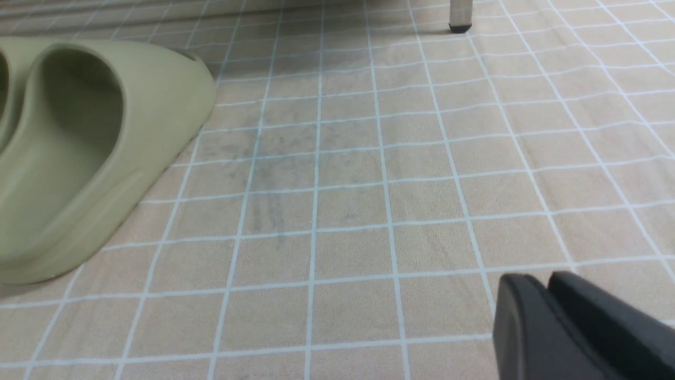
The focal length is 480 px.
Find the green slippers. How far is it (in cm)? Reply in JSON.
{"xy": [79, 148], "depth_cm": 37.1}
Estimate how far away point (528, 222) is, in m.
0.30
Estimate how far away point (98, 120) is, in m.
0.38
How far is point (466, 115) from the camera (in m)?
0.38
